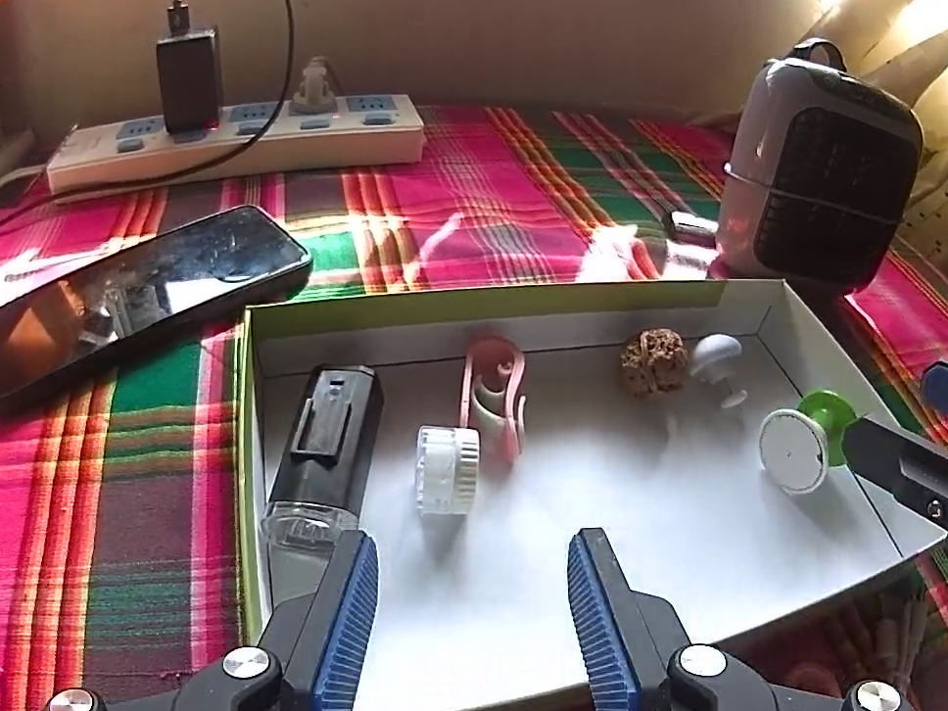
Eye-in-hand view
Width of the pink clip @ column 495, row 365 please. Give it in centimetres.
around 2.2 centimetres
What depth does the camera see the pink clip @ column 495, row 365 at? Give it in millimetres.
around 221 millimetres
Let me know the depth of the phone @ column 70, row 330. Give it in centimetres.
around 21.9 centimetres
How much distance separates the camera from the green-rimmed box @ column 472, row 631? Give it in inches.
around 6.6 inches
